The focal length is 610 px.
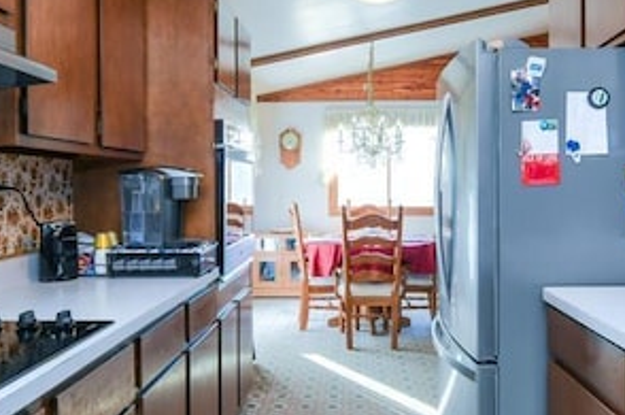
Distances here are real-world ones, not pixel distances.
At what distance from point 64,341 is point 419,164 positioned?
604 cm

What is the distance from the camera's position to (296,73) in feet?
21.5

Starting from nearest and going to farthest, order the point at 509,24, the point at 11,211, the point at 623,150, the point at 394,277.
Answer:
the point at 623,150
the point at 11,211
the point at 394,277
the point at 509,24

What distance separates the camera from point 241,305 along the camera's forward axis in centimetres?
309

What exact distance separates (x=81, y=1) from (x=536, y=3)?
4.40 metres

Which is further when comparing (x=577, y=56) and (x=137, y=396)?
(x=577, y=56)

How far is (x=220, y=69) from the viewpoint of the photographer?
2864 mm

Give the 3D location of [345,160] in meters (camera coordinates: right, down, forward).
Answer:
(0.40, -0.54, 7.07)

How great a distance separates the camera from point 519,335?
78.8 inches

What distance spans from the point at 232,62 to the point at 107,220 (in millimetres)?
1041

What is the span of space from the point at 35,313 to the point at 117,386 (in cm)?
33

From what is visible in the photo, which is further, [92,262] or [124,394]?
[92,262]

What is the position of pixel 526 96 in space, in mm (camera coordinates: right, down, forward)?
(703, -362, 1962)

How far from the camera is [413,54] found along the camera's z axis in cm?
670

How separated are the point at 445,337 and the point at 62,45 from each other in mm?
1764

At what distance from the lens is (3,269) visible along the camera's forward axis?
2147 mm

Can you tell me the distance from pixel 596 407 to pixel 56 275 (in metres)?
1.88

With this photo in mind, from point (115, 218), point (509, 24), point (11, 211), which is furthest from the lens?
point (509, 24)

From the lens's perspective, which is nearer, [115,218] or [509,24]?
[115,218]

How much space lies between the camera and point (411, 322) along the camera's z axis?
5.24m

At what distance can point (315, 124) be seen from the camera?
713 cm

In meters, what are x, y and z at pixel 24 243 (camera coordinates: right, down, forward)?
(-1.10, 0.14, 2.40)

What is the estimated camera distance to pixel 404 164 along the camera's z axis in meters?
7.06
